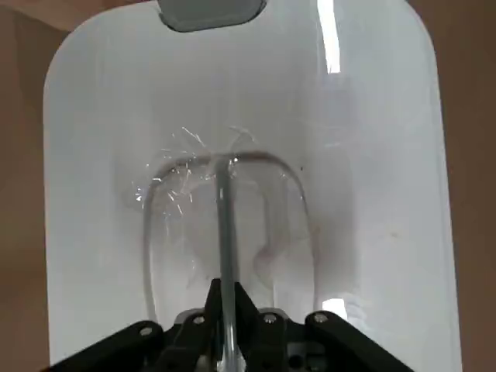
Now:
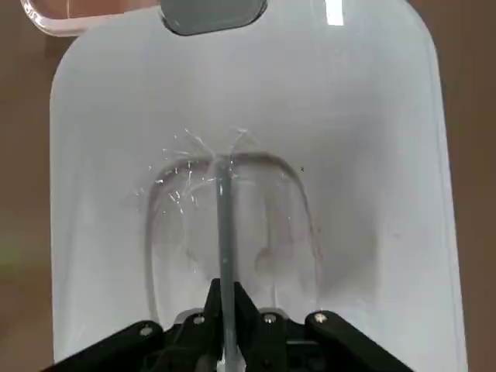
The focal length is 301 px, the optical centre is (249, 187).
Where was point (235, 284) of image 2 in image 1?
on the gripper
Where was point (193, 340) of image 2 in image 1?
on the gripper
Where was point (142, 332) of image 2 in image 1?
on the gripper
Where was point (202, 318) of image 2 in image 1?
on the gripper
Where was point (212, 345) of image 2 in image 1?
on the gripper
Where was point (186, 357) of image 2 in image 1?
on the gripper
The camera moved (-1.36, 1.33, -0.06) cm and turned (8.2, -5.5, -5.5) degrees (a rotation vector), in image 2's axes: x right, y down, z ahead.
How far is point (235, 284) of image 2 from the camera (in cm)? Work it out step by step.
In image 1: it moves with the camera, so can't triangulate
Depth ≈ 14.7 cm
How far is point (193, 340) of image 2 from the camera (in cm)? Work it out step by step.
In image 1: it moves with the camera, so can't triangulate
Depth ≈ 9.8 cm
